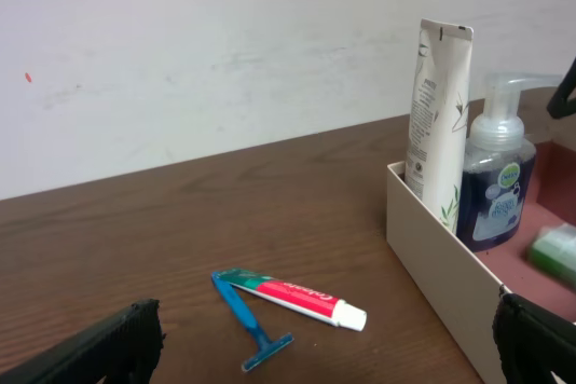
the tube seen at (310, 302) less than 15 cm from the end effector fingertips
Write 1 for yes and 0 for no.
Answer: 0
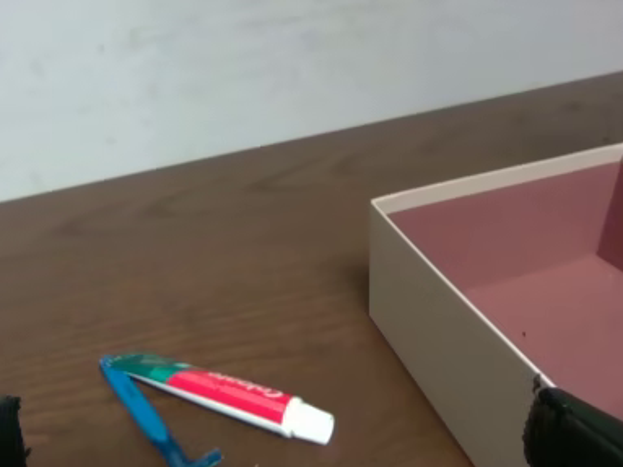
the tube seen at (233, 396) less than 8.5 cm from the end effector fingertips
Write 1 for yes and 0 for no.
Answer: 0
